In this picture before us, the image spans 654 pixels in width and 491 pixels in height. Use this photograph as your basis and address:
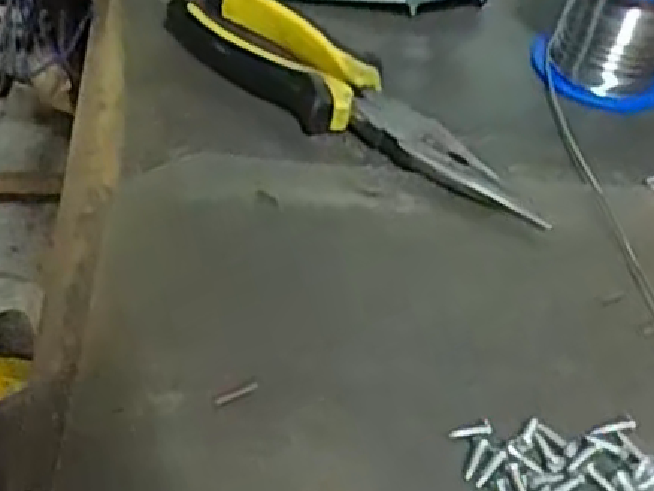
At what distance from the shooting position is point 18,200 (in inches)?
51.09

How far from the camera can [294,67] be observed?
415mm

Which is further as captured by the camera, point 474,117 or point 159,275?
point 474,117

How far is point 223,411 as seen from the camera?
0.309 meters

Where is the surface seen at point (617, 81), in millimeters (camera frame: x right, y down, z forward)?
(139, -79, 469)

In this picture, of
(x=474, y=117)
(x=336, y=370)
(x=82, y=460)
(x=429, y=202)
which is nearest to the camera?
(x=82, y=460)

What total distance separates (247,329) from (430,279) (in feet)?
0.248

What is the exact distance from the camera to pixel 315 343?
0.331 m

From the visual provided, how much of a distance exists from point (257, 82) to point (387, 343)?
0.143 m

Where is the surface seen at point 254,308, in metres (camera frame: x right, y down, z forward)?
(-0.025, 0.022, 0.335)

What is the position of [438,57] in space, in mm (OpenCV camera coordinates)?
(55, -94, 479)

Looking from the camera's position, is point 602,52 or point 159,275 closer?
point 159,275

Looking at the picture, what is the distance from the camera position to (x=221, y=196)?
0.367 metres

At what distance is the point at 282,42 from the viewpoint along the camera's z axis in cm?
42.7

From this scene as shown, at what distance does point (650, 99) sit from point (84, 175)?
0.271 meters

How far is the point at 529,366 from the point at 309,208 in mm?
101

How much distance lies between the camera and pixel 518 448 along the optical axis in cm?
31.2

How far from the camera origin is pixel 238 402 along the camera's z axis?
31.1cm

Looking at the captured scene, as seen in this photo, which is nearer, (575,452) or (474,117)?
(575,452)

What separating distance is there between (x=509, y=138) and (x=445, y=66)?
63mm

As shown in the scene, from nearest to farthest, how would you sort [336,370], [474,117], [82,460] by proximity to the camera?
[82,460] → [336,370] → [474,117]

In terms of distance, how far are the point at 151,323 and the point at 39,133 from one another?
1.128m

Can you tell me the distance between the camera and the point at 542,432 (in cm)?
31.9
